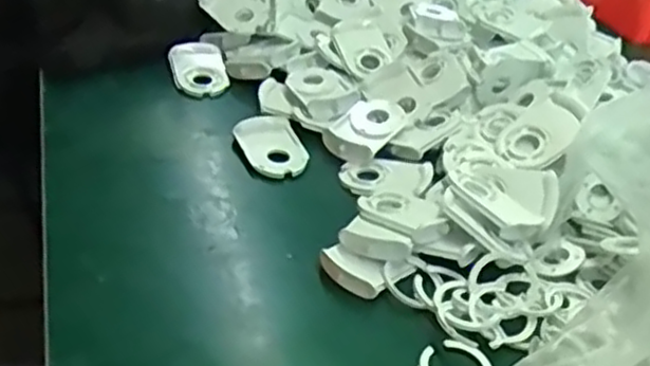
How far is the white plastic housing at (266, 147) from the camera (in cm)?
70.6
